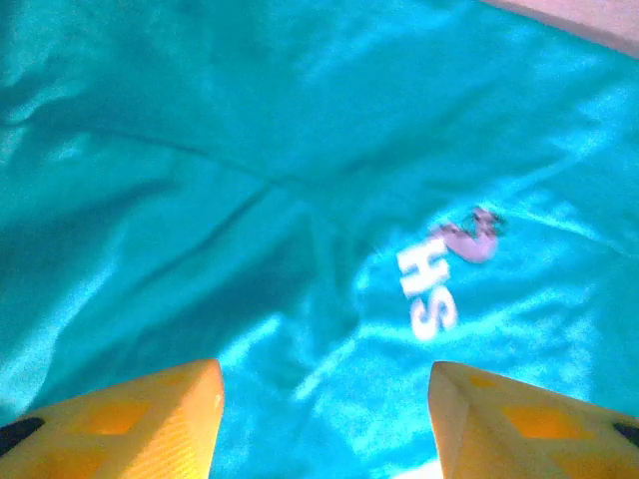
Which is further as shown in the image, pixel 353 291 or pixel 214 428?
pixel 353 291

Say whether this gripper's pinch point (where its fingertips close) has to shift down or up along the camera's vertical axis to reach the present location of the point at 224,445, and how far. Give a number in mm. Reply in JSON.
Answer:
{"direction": "down", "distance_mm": 75}

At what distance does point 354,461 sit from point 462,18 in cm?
26.2

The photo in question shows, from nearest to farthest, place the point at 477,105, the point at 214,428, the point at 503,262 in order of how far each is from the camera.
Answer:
the point at 214,428, the point at 477,105, the point at 503,262

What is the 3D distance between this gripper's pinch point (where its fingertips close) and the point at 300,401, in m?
0.136

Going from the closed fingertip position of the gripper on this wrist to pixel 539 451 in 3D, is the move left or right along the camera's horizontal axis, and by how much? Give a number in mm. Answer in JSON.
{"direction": "right", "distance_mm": 31}

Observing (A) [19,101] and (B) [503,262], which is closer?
(A) [19,101]

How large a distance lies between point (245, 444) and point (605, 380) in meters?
0.331

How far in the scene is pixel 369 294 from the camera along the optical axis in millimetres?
214

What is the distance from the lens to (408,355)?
0.786 feet

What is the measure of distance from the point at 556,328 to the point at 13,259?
337mm

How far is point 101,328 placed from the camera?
160 mm

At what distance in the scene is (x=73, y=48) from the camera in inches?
5.23

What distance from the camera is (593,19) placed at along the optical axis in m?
0.232

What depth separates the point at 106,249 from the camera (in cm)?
15.3

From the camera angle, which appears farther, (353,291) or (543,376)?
(543,376)

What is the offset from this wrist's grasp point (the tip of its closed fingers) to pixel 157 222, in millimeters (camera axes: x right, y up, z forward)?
(-68, 41, 65)

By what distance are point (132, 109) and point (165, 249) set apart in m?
0.057

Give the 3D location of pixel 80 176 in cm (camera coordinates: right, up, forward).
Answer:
(-8.9, 2.3, 14.3)

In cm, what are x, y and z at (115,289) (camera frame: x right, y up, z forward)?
(-8.4, -2.1, 15.9)

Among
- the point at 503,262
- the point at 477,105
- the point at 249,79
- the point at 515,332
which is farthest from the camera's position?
the point at 515,332

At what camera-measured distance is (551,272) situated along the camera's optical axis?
27.2cm

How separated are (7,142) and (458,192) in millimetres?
197

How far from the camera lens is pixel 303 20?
16.0 centimetres

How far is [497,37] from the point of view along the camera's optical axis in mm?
197

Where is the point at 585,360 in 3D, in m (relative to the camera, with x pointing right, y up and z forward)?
(0.225, -0.103, 0.325)
